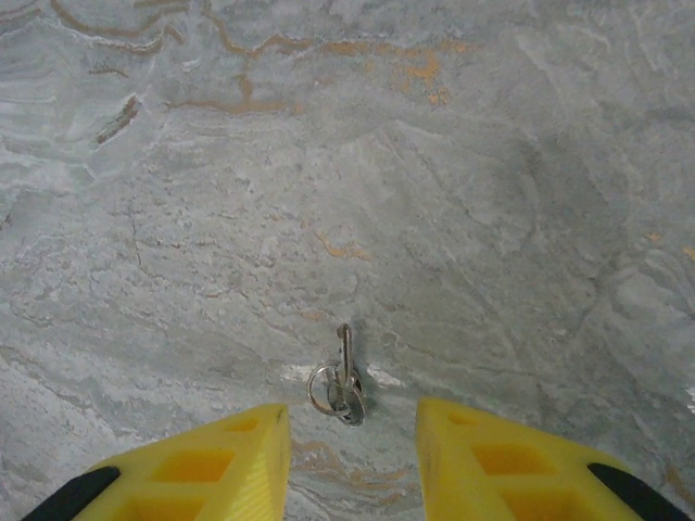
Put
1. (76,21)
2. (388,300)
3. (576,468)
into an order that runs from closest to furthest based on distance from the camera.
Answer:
(576,468) → (388,300) → (76,21)

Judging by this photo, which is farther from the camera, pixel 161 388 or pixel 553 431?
pixel 161 388

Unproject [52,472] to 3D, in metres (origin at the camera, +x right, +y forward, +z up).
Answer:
(-0.134, 0.189, -0.095)

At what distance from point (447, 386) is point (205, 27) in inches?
4.73

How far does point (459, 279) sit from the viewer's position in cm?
10.2

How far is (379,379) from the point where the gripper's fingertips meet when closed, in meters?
0.023

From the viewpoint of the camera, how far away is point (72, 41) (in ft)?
0.470

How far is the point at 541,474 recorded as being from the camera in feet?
0.211

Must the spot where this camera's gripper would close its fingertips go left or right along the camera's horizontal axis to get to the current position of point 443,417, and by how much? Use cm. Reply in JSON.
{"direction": "right", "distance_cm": 1.7}

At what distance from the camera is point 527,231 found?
95 millimetres

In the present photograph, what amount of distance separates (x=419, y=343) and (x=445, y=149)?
0.049m

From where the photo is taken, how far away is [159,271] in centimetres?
14.3

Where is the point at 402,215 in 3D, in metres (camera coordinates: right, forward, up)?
(0.013, 0.106, 0.011)

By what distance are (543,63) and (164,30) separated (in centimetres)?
10.8

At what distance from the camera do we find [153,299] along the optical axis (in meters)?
0.146

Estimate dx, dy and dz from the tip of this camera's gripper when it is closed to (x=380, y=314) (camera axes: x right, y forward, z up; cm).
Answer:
(0.7, 1.9, 2.1)

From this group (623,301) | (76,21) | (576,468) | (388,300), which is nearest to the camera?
(576,468)

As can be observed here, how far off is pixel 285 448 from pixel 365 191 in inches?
2.49

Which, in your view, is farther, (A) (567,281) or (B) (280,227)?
(B) (280,227)

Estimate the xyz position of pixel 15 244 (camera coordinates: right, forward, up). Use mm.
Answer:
(-138, 174, 7)

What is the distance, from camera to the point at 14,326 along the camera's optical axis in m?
0.184

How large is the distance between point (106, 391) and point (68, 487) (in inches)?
4.70

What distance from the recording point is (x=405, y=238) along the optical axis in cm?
10.7

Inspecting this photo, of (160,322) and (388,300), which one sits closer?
(388,300)

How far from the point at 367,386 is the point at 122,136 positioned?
0.373 ft

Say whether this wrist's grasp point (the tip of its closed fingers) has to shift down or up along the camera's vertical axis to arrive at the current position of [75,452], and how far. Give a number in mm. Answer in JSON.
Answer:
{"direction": "down", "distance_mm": 46}

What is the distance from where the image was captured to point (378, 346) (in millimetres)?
114
